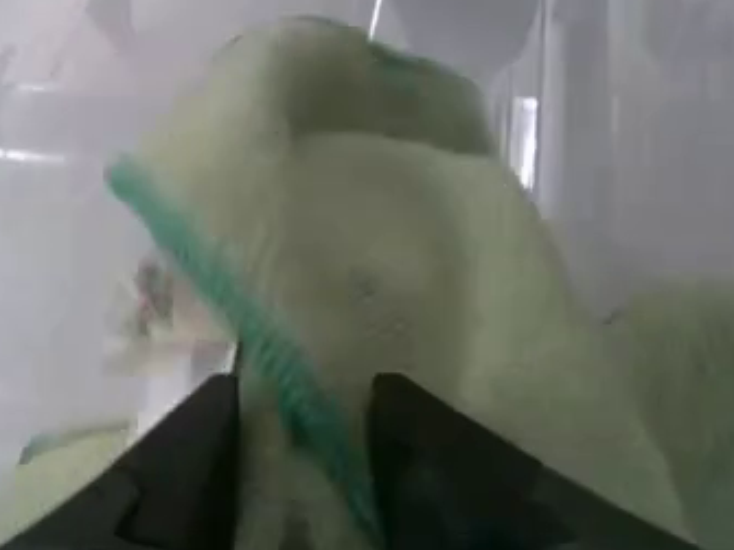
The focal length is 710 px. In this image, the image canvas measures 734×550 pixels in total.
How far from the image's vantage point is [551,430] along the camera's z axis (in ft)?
0.376

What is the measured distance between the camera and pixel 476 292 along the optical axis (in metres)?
0.127

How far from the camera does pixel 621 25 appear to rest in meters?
0.314

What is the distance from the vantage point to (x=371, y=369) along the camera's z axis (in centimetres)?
10.9

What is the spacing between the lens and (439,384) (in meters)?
0.114

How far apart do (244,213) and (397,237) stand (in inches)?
1.15

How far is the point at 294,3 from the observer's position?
1.127 ft

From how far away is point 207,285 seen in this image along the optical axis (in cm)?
10.5

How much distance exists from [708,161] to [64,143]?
0.256m

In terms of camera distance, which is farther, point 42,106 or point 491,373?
point 42,106

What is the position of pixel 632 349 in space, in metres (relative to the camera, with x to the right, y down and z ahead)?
(0.074, 0.021, 0.215)

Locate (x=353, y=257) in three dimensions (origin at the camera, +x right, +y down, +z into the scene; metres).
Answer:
(-0.003, -0.003, 0.121)

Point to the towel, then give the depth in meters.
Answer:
(375, 303), 0.117 meters

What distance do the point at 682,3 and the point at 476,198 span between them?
23.1 cm

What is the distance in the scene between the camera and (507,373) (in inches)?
4.63

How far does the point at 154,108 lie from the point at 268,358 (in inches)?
9.62

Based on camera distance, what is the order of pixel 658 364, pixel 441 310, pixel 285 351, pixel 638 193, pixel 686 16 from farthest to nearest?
pixel 686 16, pixel 638 193, pixel 658 364, pixel 441 310, pixel 285 351

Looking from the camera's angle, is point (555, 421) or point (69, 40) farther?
point (69, 40)
